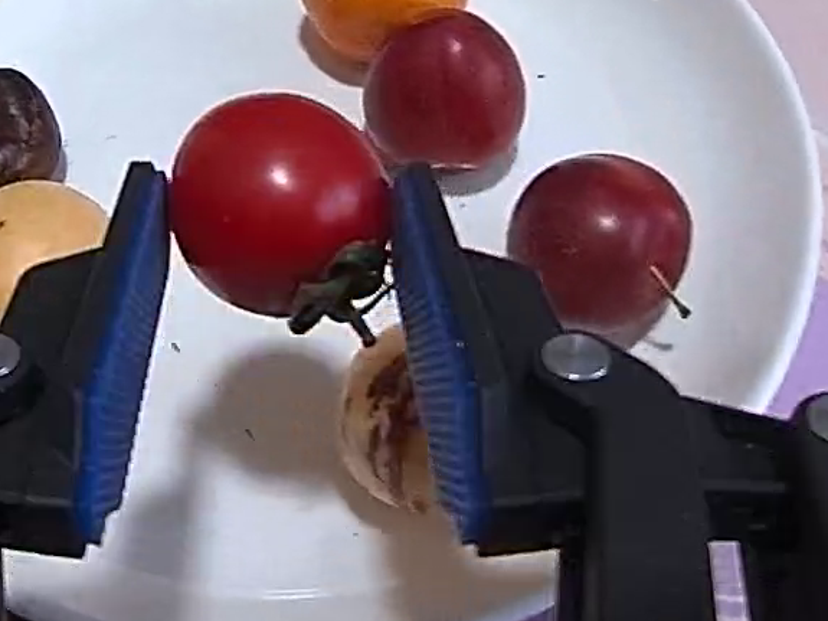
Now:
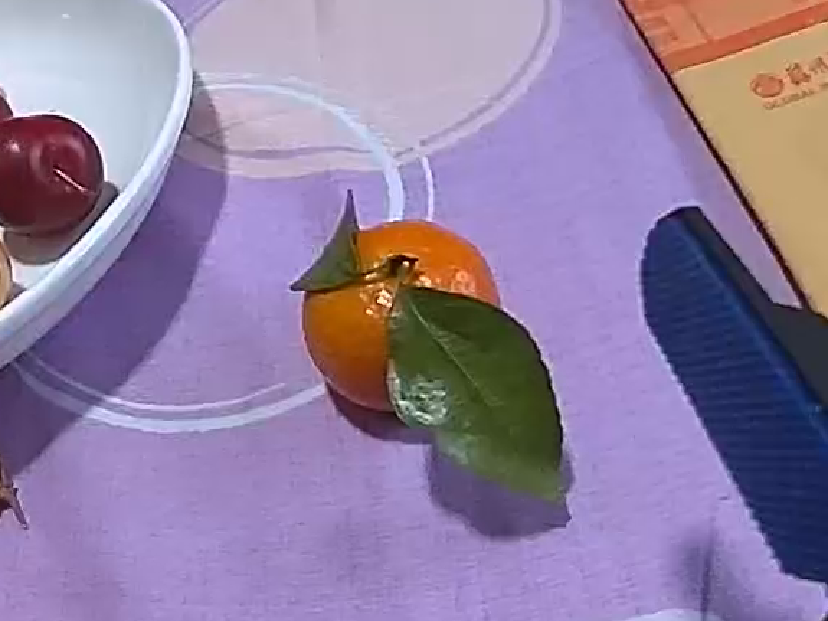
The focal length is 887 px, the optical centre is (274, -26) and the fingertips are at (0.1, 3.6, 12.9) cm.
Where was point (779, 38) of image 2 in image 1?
out of view
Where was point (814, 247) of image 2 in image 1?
out of view
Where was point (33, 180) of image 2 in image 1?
[625, 274]
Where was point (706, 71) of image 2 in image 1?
out of view
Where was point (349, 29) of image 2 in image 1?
out of view
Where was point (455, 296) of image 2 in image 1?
out of view
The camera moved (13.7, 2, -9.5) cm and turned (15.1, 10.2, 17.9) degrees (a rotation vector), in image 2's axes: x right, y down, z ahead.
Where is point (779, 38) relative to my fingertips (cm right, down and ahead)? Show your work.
In image 1: out of view, so can't triangulate
Estimated depth: about 25.4 cm
Right of the camera: about 16.4 cm
Down from the camera: about 2.1 cm
From the fingertips = (right, down, depth) - fingertips = (16.4, 2.1, 25.4) - (0.1, 3.6, 12.9) = (16.3, -1.5, 12.5) cm
Would the fingertips close on that exact spot? no
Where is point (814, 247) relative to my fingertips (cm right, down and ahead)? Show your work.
In image 1: out of view, so can't triangulate
Estimated depth: about 18.5 cm
Right of the camera: about 13.6 cm
Down from the camera: about 6.9 cm
From the fingertips = (right, down, depth) - fingertips = (13.6, 6.9, 18.5) - (0.1, 3.6, 12.9) = (13.5, 3.3, 5.6) cm
Would the fingertips close on that exact spot? no
